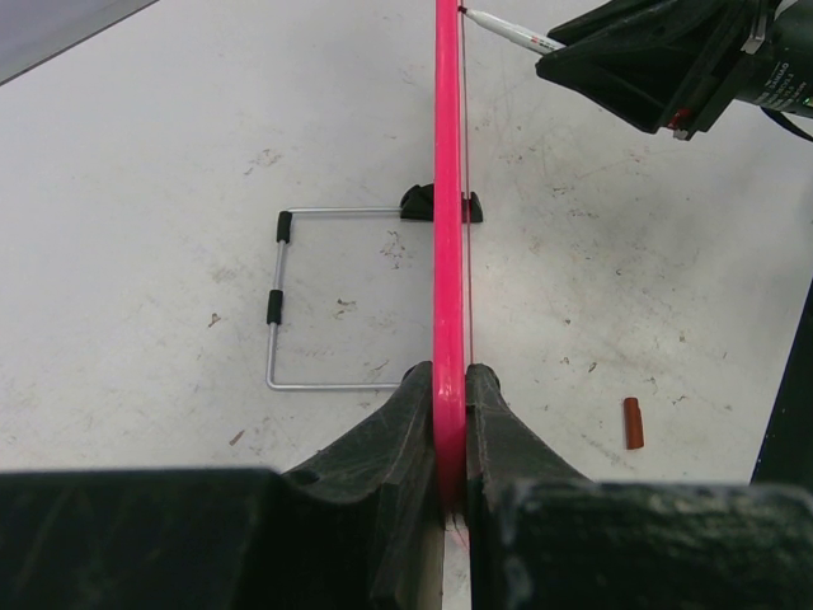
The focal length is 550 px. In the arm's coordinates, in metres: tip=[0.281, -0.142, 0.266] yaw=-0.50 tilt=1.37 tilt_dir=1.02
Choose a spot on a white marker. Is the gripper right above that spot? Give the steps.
White marker: pixel (518, 34)
Spot straight below the gripper: (383, 508)
Offset right in the image ~ 0.043 m
Offset up in the image ~ 0.228 m
Image right, in the arm's axes = (cos(yaw), sin(yaw)) = (cos(-0.50), sin(-0.50)) = (0.878, -0.479)
Image up, in the arm's axes = (-sin(yaw), cos(yaw)) = (0.479, 0.878)
Move = offset right * image right + offset up * image up = 0.043 * (0.878, -0.479) + 0.228 * (0.479, 0.878) = (0.147, 0.180) m
New position = tip + move = (0.281, -0.142) + (0.147, 0.180) = (0.428, 0.038) m
Distance to move = sqrt(0.147**2 + 0.180**2) = 0.232 m
Lined up (within 0.02 m)? 0.232 >= 0.02, so no
